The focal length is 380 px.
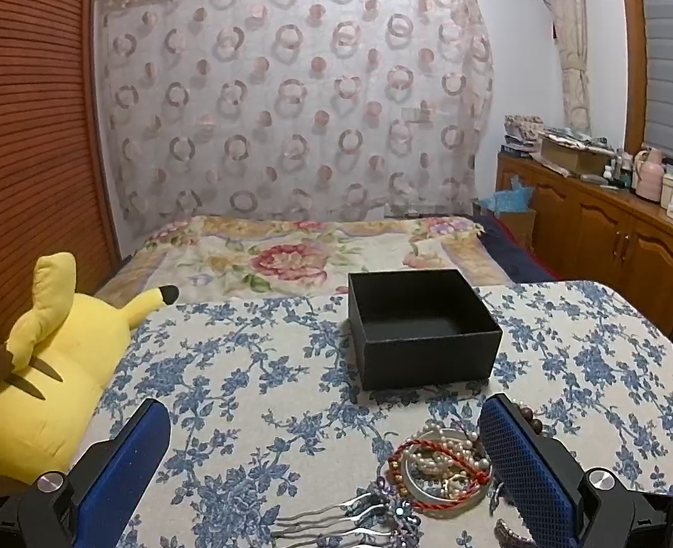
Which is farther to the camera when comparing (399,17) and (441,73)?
(441,73)

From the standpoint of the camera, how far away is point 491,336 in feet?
1.046

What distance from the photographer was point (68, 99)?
88.5cm

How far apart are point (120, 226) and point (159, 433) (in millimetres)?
2447

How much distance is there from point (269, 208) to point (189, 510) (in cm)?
209.5

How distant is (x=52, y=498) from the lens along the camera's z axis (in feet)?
0.168

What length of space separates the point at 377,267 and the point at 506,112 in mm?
1662

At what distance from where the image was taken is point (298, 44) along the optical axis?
185.0 centimetres

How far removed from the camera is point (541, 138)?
180.5cm

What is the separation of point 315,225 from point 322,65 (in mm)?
1028

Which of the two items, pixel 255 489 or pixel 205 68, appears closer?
pixel 255 489

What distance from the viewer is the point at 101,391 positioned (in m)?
0.529

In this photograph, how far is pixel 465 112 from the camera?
207.2 cm

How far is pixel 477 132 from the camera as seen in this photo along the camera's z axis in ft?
6.996

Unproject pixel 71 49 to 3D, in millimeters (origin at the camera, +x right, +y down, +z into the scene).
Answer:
(-827, -727, 845)

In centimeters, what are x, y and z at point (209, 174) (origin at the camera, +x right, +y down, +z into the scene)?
(-72.8, -58.1, 208.7)

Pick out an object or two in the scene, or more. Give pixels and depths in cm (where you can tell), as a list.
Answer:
- bed (307,258): 129.9 cm
- yellow plush toy (45,373): 45.7 cm
- empty black box (424,327)

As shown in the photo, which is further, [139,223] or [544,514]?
[139,223]
